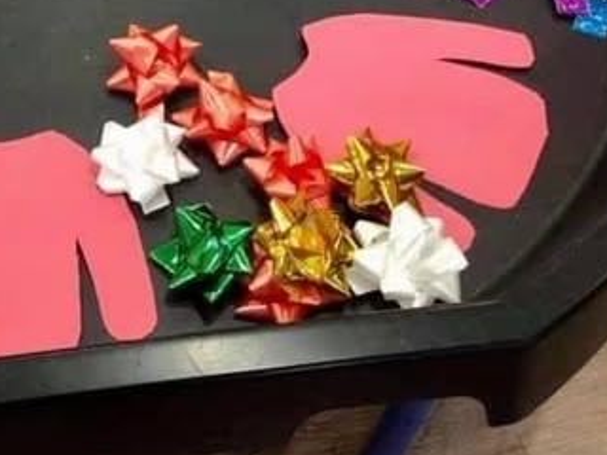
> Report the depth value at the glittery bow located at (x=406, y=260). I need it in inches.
Approximately 48.6 inches.
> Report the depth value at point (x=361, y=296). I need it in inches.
Approximately 49.1 inches.
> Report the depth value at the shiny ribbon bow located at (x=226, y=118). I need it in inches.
Approximately 51.9 inches.
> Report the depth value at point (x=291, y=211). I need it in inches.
Approximately 50.0 inches.
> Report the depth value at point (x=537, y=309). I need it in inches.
Approximately 46.0 inches.
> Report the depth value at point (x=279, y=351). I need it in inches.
Approximately 45.7 inches.
